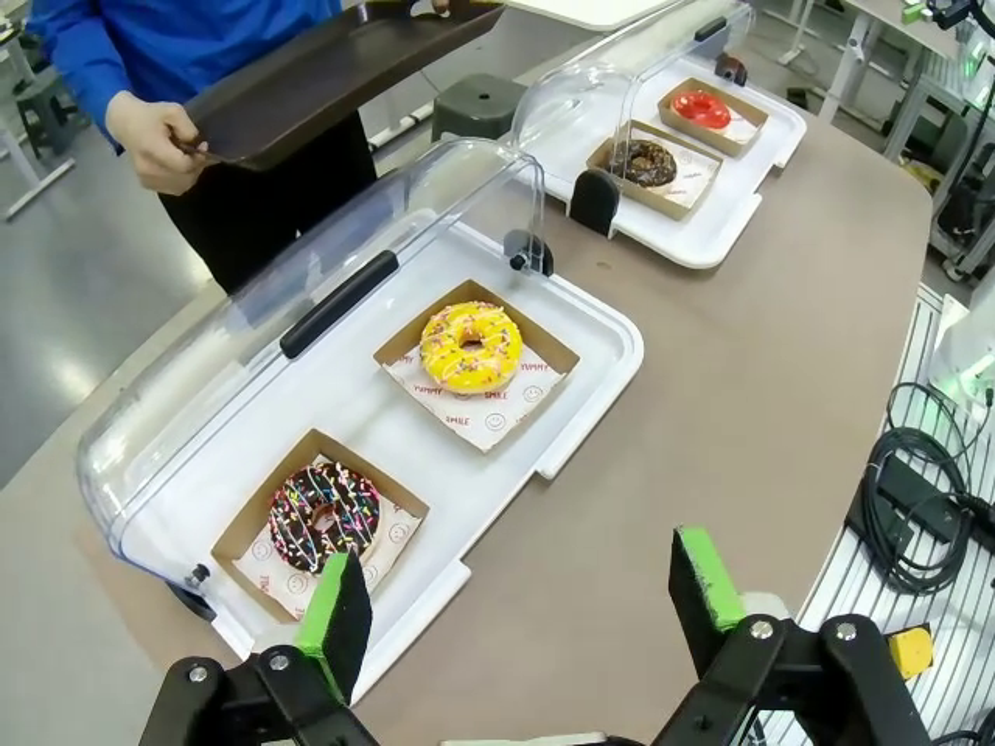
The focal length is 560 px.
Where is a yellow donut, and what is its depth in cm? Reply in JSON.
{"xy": [471, 342], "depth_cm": 52.5}
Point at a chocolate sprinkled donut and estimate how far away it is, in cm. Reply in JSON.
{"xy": [650, 167], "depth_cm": 63.4}
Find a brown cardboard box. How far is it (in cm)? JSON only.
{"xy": [655, 198], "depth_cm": 62.9}
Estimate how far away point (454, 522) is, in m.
0.453
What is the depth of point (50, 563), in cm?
116.1
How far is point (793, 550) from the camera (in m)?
0.446
